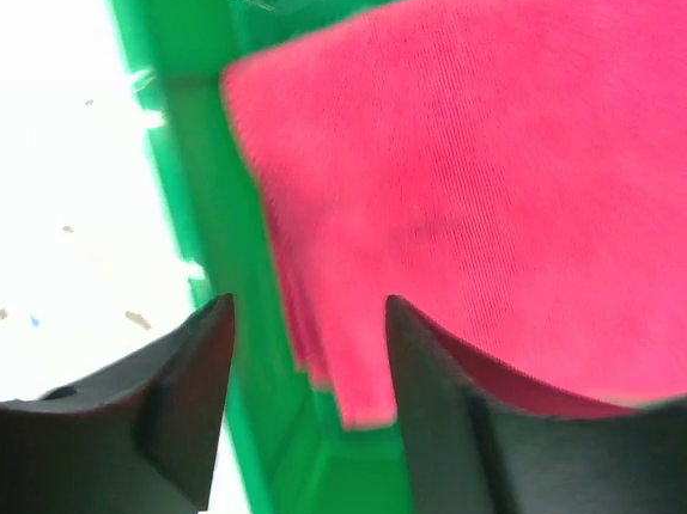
the green tray at (190, 14) lateral offset:
3.9 cm left
the pink towel at (464, 150) horizontal offset from tool tip:
5.7 cm right
depth of the green tray at (190, 14):
15.4 cm
the pink towel at (464, 150) depth:
17.3 cm
